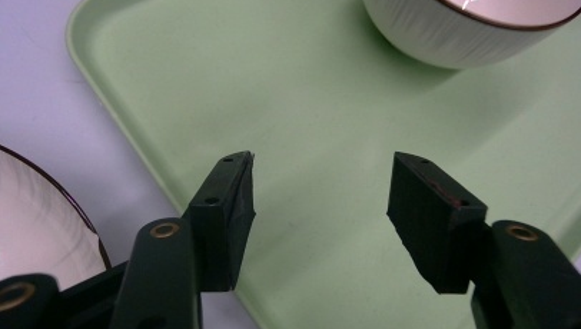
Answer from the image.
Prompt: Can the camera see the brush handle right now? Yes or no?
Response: no

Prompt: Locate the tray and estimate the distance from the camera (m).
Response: 203,76, 0.232 m

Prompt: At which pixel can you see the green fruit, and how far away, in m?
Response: no green fruit visible

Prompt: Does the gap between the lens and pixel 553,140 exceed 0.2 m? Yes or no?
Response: yes

